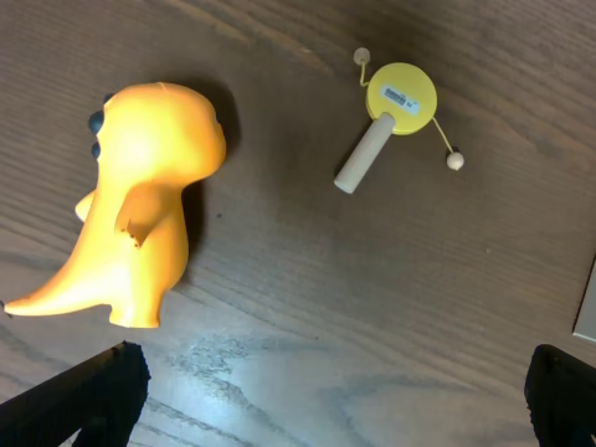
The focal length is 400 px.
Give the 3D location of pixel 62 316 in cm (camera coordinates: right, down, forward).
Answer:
(-15.4, 6.1, 27.6)

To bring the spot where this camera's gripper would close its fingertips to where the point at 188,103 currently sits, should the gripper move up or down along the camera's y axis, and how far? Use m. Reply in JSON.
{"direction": "up", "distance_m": 0.100}

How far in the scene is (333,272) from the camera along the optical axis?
0.28 m

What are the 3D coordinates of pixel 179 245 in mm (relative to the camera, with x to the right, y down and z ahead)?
(-68, 13, 238)

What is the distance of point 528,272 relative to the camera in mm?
282

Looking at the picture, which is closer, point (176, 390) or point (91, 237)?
point (91, 237)

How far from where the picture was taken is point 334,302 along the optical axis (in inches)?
10.98

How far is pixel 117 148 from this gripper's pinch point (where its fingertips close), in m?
0.18

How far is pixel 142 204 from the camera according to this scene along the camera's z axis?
0.687 feet

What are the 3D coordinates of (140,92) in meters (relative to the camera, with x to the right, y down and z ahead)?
(-0.084, -0.070, 0.224)

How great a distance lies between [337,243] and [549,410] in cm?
20.2

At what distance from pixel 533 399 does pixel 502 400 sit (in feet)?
0.75

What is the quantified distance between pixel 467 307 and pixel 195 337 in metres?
0.19

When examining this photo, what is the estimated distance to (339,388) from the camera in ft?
0.91

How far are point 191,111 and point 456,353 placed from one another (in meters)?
0.24

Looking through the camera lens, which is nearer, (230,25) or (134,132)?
(134,132)

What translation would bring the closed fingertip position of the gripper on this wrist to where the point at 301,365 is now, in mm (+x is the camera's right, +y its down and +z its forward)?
(-5, 64, 183)

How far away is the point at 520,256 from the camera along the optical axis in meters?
0.28

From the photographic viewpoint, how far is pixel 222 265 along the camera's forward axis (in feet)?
0.91

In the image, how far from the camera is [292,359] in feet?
0.91

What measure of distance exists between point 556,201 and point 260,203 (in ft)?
0.71

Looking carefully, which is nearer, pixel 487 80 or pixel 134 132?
pixel 134 132

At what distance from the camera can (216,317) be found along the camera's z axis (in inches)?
10.93

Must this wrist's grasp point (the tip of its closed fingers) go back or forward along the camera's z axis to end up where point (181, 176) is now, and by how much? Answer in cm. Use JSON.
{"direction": "forward", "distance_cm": 13.8}

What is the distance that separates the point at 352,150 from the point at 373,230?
0.06 m
